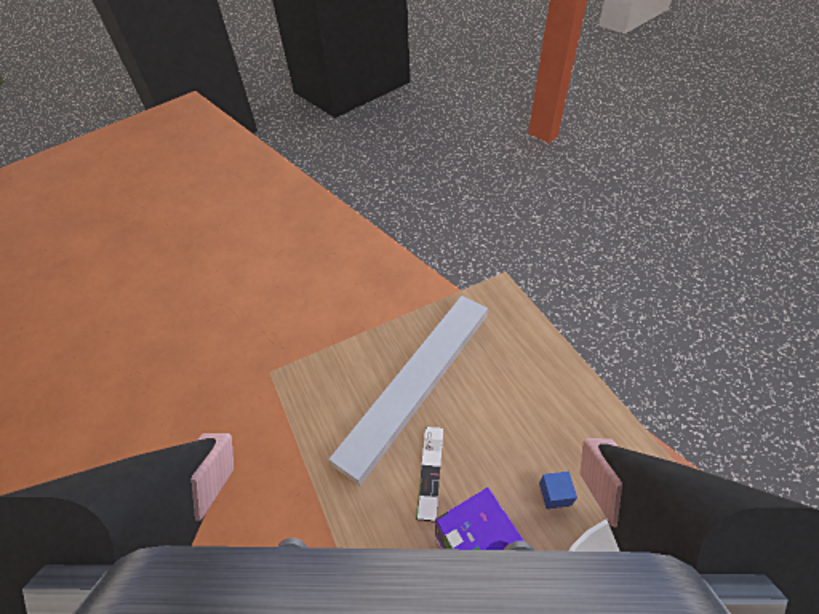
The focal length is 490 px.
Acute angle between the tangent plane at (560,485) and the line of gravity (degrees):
90
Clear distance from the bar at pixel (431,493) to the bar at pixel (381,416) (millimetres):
18
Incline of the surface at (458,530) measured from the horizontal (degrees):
0
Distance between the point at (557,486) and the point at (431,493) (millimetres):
106
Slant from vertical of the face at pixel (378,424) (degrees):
90
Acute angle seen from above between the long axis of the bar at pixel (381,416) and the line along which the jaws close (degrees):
56
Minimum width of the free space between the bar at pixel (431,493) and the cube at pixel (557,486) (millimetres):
87
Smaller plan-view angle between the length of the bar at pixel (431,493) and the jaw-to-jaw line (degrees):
84
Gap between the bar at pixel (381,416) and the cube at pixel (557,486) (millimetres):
129
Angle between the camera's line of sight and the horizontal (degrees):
51
